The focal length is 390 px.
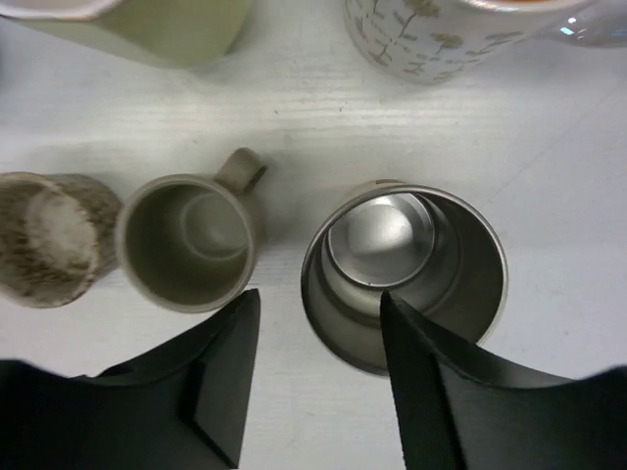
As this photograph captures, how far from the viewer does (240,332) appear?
113mm

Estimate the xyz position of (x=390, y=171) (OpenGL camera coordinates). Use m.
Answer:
(0.039, 0.039, -0.217)

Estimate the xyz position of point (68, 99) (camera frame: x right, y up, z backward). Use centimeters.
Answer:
(-14.3, 8.0, -21.5)

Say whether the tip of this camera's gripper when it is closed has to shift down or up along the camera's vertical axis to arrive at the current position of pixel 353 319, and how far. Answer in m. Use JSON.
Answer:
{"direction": "down", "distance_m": 0.020}

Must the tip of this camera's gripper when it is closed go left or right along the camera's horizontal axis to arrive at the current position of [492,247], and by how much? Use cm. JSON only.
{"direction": "right", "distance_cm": 6.8}

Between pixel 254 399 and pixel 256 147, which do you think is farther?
pixel 254 399

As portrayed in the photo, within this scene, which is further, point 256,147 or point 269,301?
point 269,301

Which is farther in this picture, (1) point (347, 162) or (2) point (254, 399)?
(2) point (254, 399)

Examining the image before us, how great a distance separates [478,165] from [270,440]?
0.222 metres

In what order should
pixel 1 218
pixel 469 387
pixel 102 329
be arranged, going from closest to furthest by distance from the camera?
pixel 469 387 < pixel 1 218 < pixel 102 329

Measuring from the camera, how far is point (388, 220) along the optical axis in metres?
0.223

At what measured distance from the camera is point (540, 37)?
0.197 meters

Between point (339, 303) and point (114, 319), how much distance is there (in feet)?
0.507

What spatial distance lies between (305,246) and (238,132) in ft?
0.246

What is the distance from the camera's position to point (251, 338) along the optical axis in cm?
13.0

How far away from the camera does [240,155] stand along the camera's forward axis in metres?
0.177

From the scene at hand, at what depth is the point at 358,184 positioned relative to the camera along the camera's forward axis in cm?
21.9

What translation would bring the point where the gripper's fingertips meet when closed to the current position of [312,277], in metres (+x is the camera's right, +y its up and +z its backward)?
(-0.003, 0.003, -0.013)

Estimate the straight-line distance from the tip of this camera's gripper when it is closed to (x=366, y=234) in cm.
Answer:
8.4

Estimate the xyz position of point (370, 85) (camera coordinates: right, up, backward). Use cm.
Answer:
(2.7, 8.3, -20.6)

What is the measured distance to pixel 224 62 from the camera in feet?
0.678

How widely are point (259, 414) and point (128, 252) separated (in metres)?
0.144

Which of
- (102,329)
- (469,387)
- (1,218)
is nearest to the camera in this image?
(469,387)

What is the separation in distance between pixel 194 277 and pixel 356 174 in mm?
106

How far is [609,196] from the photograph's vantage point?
0.214 meters

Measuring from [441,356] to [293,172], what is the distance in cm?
15.6

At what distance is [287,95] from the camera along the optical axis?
209 millimetres
